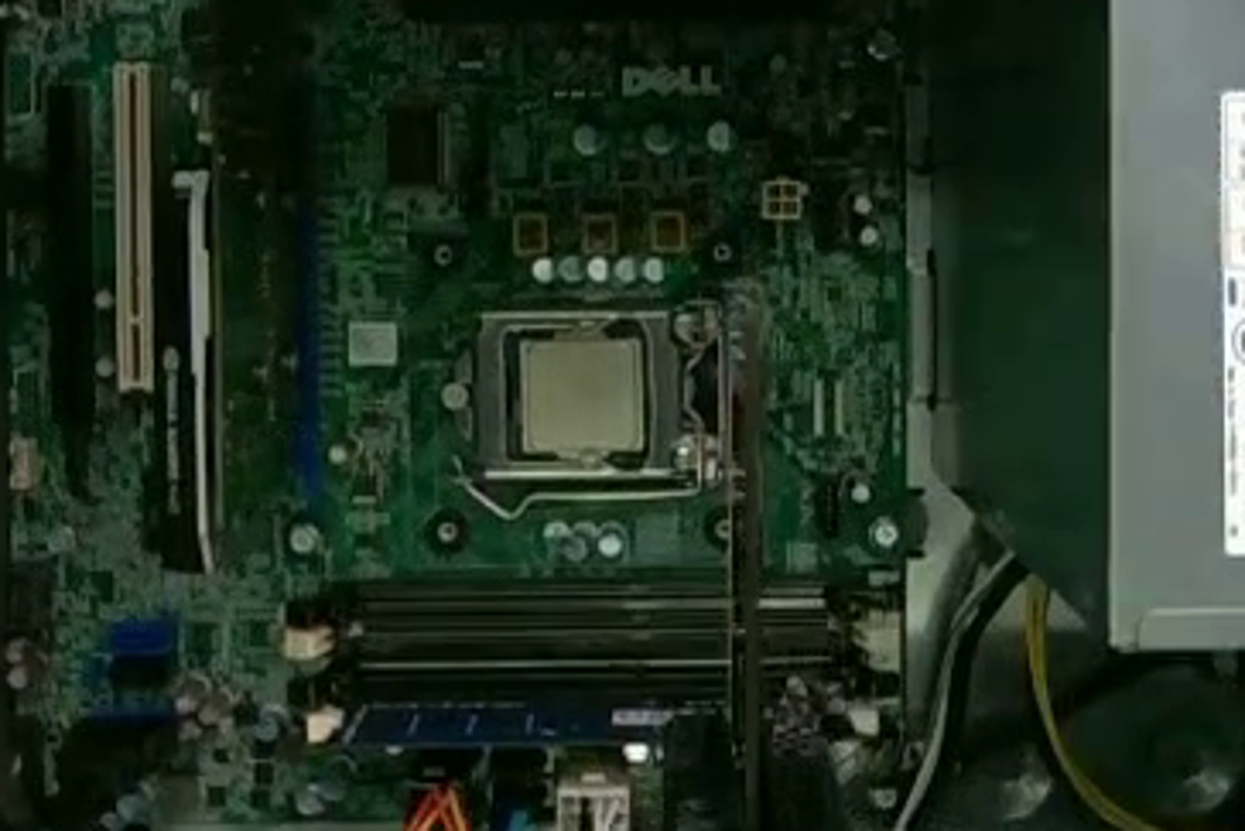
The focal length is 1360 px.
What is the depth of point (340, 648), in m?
0.355
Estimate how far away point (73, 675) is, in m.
0.364
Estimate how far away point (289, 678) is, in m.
0.367
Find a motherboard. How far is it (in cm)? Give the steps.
Location: (401, 306)
Opposite edges: (11, 376), (908, 376)
Size in pixels = 908 − 11 = 897 px
Physical size ≈ 24.2 cm
Depth = focal length × physical size ÷ size in pixels = 1360 × 24.2 ÷ 897 = 36.7 cm
